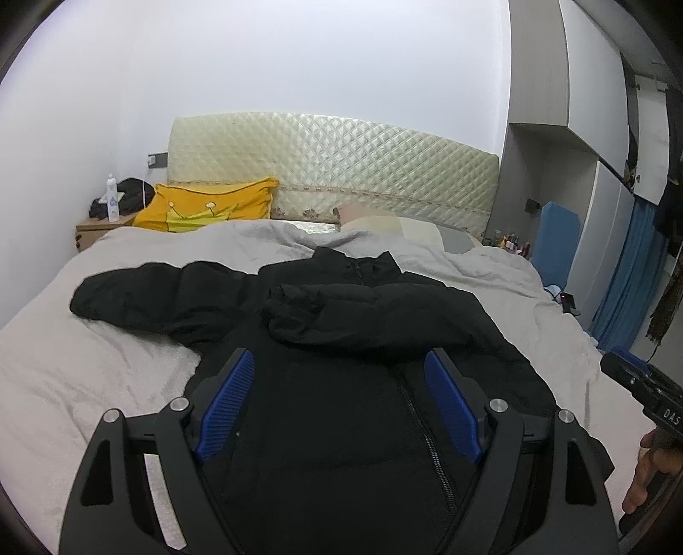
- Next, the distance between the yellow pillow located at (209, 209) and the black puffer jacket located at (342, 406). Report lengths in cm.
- about 95.3 centimeters
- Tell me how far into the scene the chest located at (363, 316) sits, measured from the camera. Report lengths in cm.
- about 38.1 centimeters
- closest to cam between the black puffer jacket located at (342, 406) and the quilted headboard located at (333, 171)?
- the black puffer jacket
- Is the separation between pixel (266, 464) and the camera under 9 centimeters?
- no
